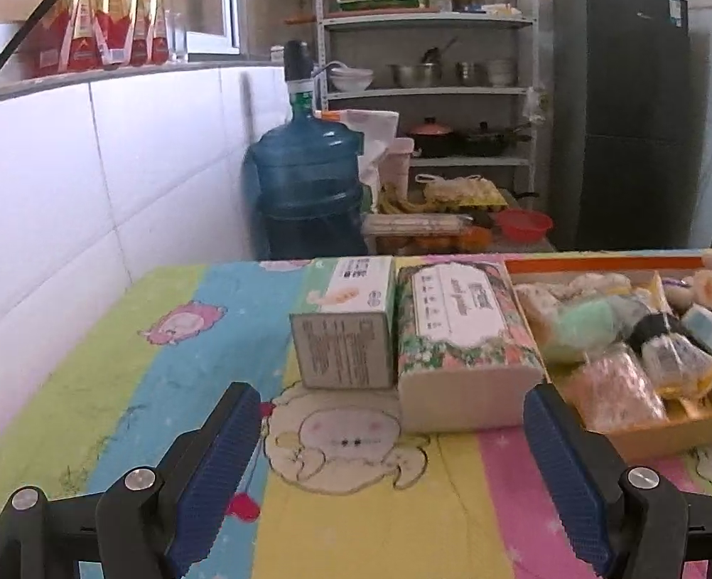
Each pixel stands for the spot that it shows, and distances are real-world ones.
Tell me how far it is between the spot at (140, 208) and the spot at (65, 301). Roughly 20.3 centimeters
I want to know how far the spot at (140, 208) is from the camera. Roughly 56.3 centimeters
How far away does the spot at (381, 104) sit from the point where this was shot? Roughly 209.1 centimeters
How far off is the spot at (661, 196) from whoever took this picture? Roughly 173.4 centimeters
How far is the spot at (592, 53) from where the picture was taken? Roughly 147.8 centimeters
